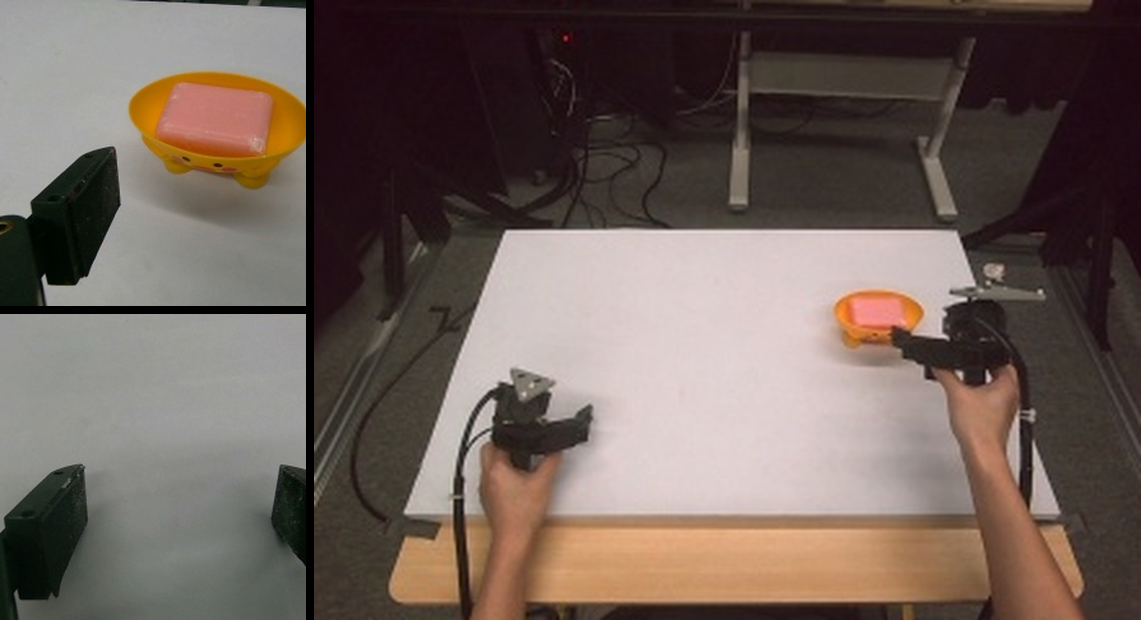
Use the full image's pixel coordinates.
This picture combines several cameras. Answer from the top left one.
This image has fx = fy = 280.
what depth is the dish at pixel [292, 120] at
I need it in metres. It's roughly 0.193m from the lens.
